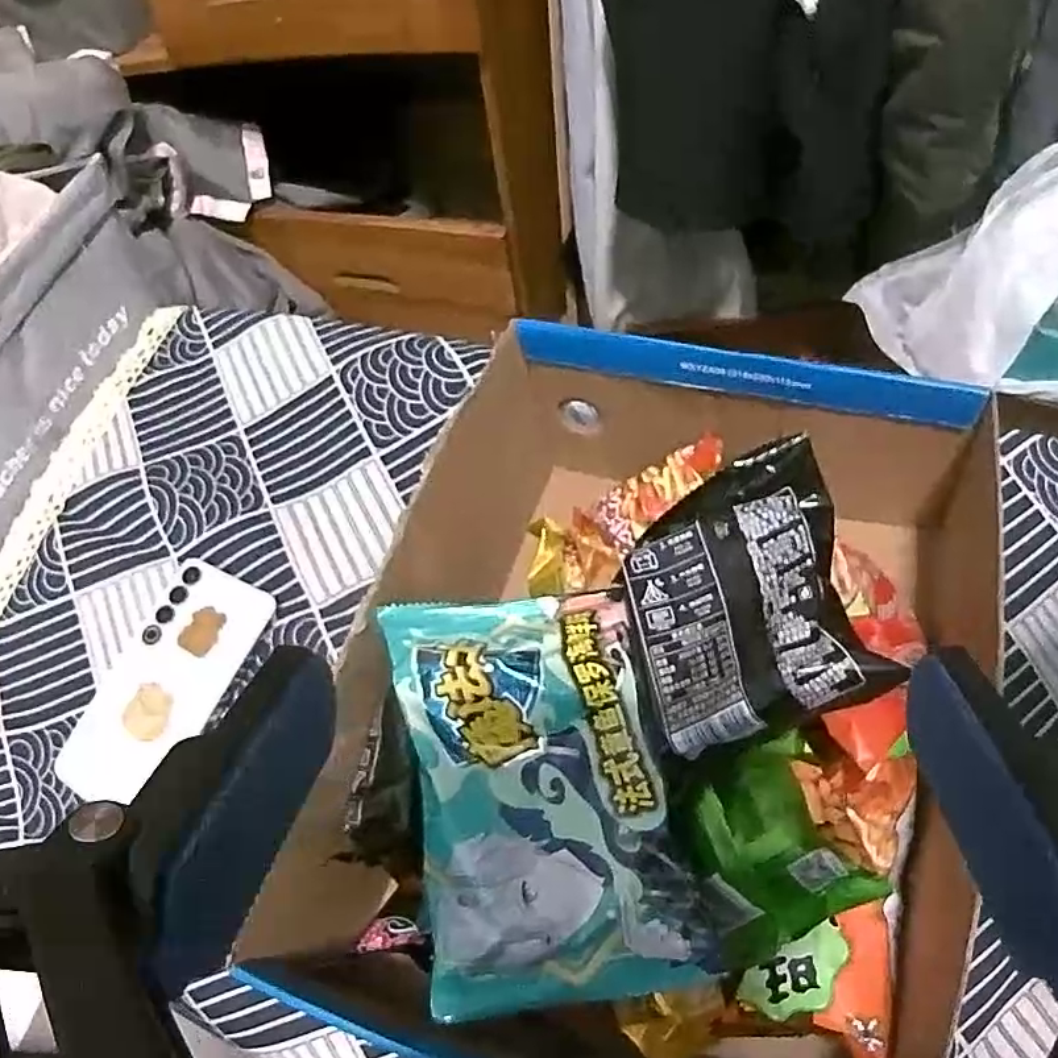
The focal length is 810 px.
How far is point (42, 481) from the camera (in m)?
0.443
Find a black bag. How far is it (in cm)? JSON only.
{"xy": [749, 600], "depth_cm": 25.8}
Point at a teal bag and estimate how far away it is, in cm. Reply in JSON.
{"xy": [531, 797], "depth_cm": 25.2}
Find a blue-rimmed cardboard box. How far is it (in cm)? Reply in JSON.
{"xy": [762, 389], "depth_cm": 35.8}
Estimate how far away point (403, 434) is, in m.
0.473
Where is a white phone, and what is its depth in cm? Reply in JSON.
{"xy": [169, 692], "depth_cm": 37.4}
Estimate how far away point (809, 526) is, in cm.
26.2
